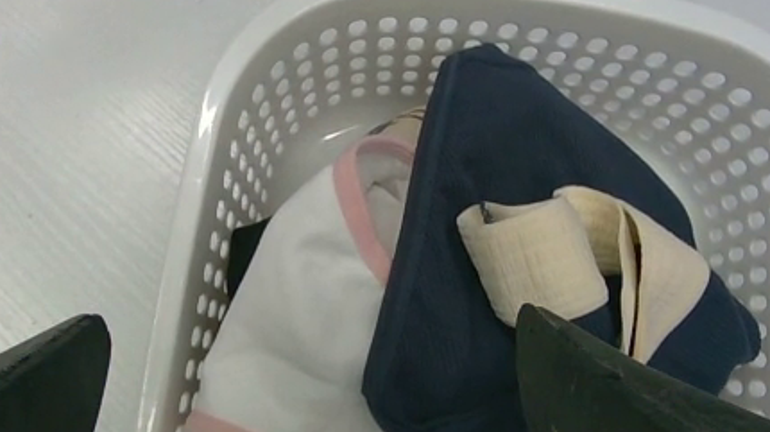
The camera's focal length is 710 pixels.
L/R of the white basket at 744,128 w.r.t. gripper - right
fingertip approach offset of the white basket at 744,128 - 129 mm
